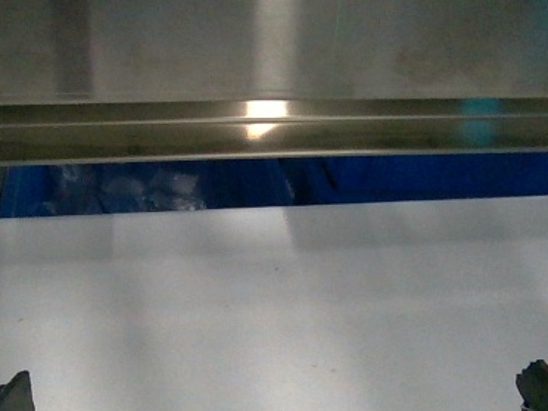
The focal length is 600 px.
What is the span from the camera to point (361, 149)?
0.298 m

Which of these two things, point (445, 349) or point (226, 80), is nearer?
point (226, 80)

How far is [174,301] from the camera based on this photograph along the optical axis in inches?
12.58

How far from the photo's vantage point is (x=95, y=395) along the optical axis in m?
0.274

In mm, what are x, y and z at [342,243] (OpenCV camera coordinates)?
(41, 24, 368)

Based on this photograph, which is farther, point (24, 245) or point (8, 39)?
point (24, 245)

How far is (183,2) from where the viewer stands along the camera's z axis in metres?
0.233

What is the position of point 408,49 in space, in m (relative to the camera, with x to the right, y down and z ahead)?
(0.057, -0.066, 0.270)

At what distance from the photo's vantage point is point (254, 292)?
1.089ft

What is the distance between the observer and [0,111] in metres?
0.254

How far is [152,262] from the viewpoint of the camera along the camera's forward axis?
335 mm

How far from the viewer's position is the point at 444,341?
12.99 inches

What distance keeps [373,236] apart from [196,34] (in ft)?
0.604

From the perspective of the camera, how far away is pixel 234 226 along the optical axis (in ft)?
1.197

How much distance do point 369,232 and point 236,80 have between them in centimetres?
15.5

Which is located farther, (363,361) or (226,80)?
(363,361)

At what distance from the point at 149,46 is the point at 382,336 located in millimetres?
193

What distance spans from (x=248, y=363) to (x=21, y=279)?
0.437 ft

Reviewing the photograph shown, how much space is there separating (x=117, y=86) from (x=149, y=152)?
0.112 ft

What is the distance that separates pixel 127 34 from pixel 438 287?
0.226 metres

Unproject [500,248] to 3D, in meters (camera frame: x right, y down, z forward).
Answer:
(0.141, 0.028, 0.387)
